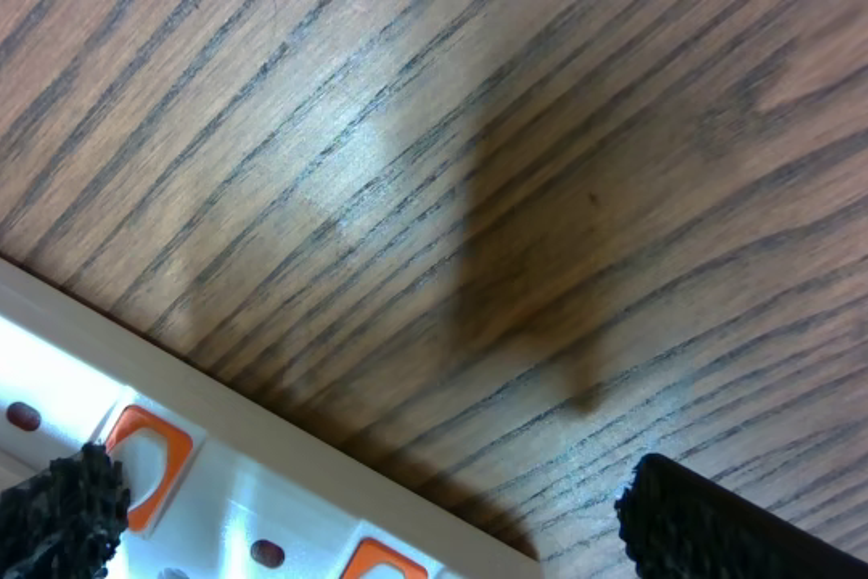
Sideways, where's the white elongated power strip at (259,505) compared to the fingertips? 0.9 inches to the left or so.
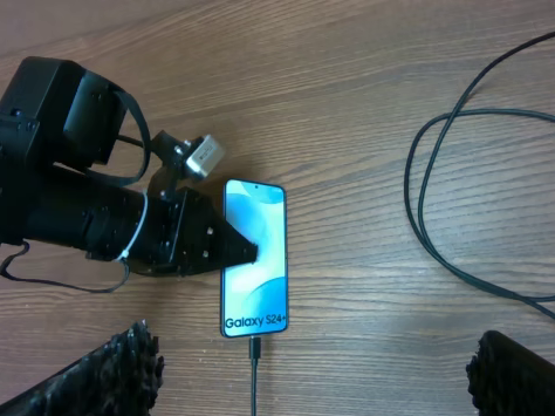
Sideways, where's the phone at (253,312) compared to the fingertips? 2.9 inches to the left or so.
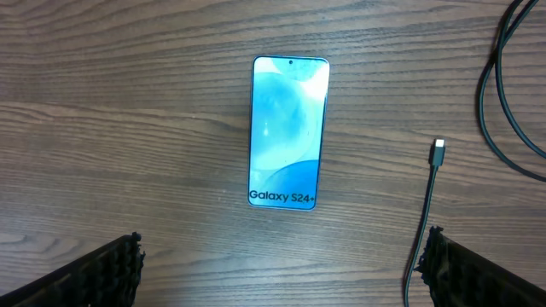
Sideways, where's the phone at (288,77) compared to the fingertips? 0.6 inches to the right or so.
